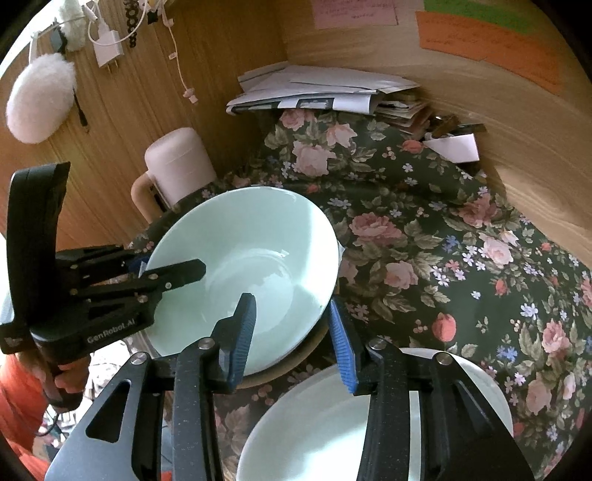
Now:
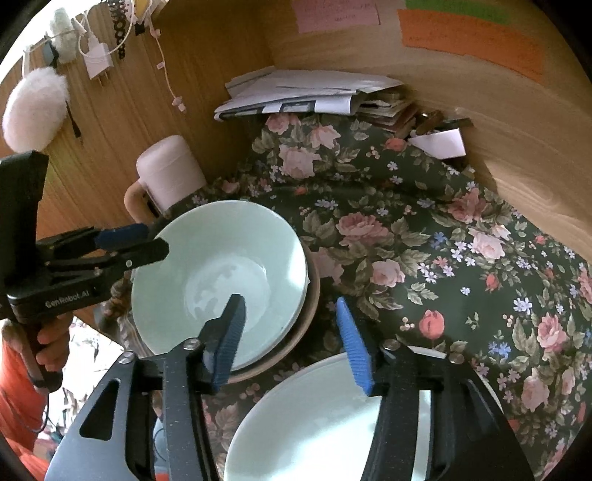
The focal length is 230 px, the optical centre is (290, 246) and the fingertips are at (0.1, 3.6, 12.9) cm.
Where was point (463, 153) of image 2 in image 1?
[477, 158]
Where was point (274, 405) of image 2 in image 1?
[289, 409]
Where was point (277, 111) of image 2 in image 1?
[293, 106]
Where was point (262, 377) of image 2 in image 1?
[279, 380]
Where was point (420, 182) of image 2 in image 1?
[434, 185]
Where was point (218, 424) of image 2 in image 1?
[227, 426]
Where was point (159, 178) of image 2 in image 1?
[168, 171]
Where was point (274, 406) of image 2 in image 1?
[289, 409]
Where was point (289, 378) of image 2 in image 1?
[304, 381]
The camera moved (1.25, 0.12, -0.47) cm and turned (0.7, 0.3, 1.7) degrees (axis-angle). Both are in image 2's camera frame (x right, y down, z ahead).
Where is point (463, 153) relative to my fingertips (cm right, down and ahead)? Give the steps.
Match in image 1: (477, 158)
Lens distortion: too large to triangulate
Depth ≈ 18.8 cm
Right of the camera ≈ 19.6 cm
Down from the camera ≈ -10.5 cm
From the fingertips = (right, down, depth) − fingertips = (19.6, -10.5, 18.8) − (0.1, 3.6, 12.9) = (19.5, -14.1, 5.9) cm
Between the fingers? no
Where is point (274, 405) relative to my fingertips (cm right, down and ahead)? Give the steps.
Match in image 1: (289, 409)
Lens distortion: too large to triangulate
Depth ≈ 12.6 cm
Right of the camera ≈ -1.0 cm
Down from the camera ≈ 10.6 cm
From the fingertips = (right, down, depth) − fingertips = (-1.0, 10.6, 12.6) − (0.1, 3.6, 12.9) = (-1.1, 7.0, -0.3) cm
Between the fingers? no
